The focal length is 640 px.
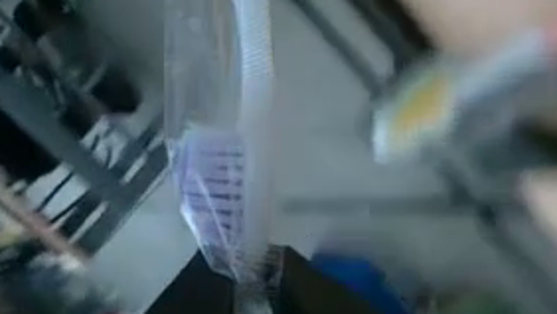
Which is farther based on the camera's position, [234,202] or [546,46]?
[546,46]

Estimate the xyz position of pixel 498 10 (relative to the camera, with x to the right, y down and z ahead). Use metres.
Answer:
(0.121, -0.082, 0.379)

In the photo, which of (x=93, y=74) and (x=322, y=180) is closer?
(x=322, y=180)

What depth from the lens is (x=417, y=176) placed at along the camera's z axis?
216.8cm

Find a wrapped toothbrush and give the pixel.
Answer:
[220, 54]

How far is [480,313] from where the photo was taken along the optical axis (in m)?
2.56

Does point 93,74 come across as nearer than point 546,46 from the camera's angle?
No

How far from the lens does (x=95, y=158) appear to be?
251.2 cm

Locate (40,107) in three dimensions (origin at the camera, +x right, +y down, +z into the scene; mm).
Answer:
(-940, -195, 2419)

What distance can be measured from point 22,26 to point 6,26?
0.07 m

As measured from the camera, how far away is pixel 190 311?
3.10 inches

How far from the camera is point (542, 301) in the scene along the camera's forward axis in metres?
2.35

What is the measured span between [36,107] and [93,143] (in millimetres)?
513

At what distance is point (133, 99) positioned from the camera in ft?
9.75

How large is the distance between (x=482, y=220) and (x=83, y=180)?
146.3cm

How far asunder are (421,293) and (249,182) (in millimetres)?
2880

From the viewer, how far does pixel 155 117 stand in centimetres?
297.7

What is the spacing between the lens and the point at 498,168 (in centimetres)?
44.5
